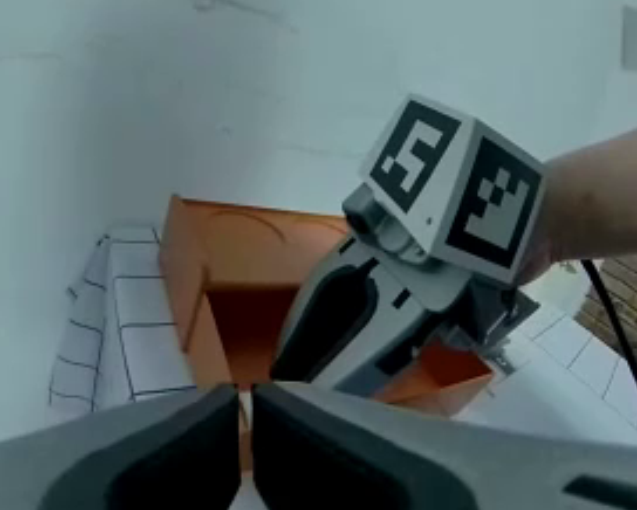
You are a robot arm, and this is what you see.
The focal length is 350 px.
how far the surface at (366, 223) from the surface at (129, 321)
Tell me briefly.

The surface at (366, 223) and the surface at (129, 321) are 21.1cm apart.

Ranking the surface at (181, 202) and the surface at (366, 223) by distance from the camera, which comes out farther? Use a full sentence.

Of the surface at (181, 202) and the surface at (366, 223), the more distant from the viewpoint is the surface at (181, 202).

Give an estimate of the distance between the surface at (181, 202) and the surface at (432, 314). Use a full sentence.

The surface at (181, 202) and the surface at (432, 314) sit about 23.7cm from each other.

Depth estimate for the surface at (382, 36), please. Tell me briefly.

From the lens, the surface at (382, 36) is about 45.8cm away.

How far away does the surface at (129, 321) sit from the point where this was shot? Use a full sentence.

In this image, the depth of the surface at (129, 321) is roughly 27.2cm.

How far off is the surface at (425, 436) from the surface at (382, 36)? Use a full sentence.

The surface at (382, 36) and the surface at (425, 436) sit about 52.5cm from each other.

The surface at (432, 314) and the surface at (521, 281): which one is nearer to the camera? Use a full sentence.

Depth-wise, of the surface at (432, 314) and the surface at (521, 281), the nearer is the surface at (432, 314).

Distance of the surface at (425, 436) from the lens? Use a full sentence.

Seen from the camera, the surface at (425, 436) lies at a depth of 7.5cm.

